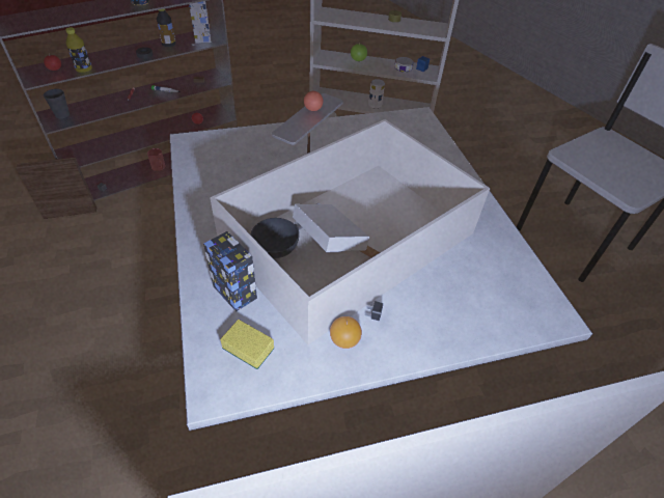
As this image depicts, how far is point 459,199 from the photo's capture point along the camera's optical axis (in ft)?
4.44

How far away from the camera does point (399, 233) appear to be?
1.36m

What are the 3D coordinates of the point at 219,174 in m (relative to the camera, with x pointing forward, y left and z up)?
(1.511, 0.355, 0.234)

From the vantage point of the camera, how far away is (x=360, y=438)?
1.66 m

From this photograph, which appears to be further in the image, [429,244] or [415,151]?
[415,151]

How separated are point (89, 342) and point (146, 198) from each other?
84.1 centimetres

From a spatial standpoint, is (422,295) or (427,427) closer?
(422,295)

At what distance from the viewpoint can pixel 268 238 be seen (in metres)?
1.32

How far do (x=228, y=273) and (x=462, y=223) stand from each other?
2.066ft

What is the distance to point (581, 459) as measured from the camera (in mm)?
1234

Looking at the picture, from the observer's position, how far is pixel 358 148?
1448 mm

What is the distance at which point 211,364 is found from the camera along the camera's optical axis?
3.502 ft

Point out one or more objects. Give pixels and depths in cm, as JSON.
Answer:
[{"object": "bowl", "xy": [276, 237], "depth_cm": 132.5}, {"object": "box", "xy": [330, 227], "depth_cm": 119.1}, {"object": "sponge", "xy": [247, 343], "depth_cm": 106.2}]

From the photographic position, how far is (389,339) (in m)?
1.13

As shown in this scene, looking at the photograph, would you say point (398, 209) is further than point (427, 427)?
No

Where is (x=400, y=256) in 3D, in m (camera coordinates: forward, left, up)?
(1.152, -0.166, -0.019)

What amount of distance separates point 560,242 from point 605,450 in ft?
3.34

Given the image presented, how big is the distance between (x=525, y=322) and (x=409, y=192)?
527 millimetres
